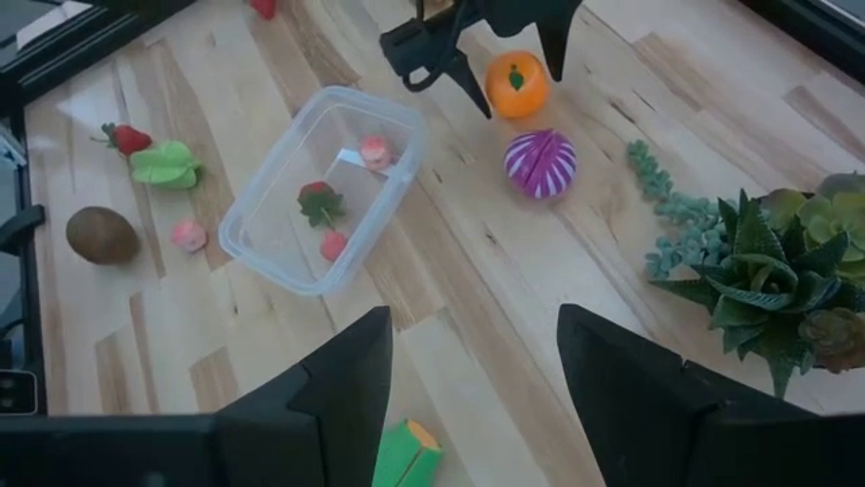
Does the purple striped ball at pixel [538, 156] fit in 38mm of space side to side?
Nope
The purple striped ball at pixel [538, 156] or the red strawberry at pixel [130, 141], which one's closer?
Of the purple striped ball at pixel [538, 156] and the red strawberry at pixel [130, 141], the one nearer the lens is the purple striped ball.
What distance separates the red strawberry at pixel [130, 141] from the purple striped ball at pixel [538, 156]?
The vector from the red strawberry at pixel [130, 141] to the purple striped ball at pixel [538, 156] has a length of 44.0cm.
